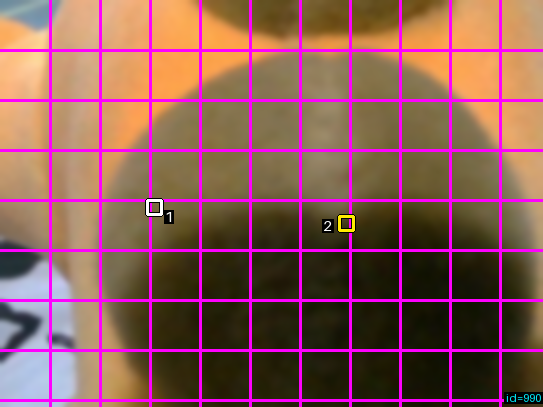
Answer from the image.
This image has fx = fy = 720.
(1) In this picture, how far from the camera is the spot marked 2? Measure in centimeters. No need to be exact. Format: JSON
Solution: {"value_cm": 9}
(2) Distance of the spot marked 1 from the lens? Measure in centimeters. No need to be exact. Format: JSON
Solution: {"value_cm": 10}
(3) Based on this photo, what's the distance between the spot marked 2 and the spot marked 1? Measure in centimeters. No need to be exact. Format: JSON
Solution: {"value_cm": 3}
